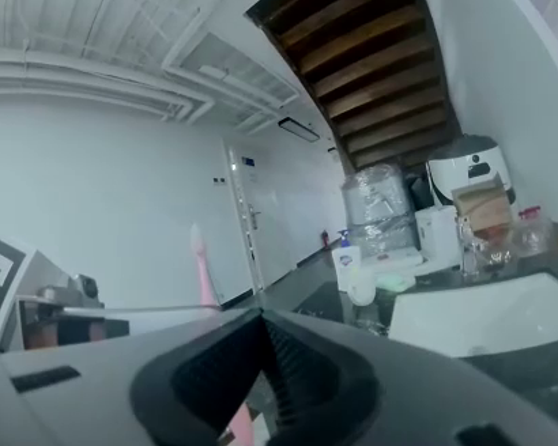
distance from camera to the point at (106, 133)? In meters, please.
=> 1.463 m.
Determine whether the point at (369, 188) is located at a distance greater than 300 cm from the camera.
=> No.
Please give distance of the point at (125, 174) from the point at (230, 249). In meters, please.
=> 1.384 m.
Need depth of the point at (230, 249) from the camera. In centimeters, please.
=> 240.0 cm.
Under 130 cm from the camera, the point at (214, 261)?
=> No.
